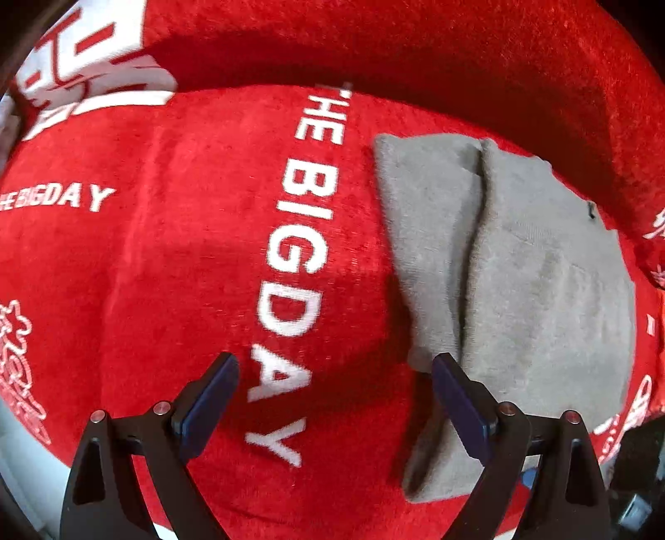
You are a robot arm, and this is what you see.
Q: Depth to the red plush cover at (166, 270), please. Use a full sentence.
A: The range from the camera to the red plush cover at (166, 270) is 0.143 meters.
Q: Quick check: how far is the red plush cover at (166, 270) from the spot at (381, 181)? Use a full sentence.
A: distance from the red plush cover at (166, 270) to the spot at (381, 181) is roughly 0.150 meters
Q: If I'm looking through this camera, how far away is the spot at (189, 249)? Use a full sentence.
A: From the lens, the spot at (189, 249) is about 0.146 meters away.
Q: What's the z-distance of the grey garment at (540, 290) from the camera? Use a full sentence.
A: The depth of the grey garment at (540, 290) is 0.147 meters.
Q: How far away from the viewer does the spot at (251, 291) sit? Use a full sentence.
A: The spot at (251, 291) is at a depth of 0.141 meters.
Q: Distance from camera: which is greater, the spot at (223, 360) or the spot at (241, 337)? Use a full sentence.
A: Seen from the camera, of the spot at (223, 360) and the spot at (241, 337) the further one is the spot at (241, 337).
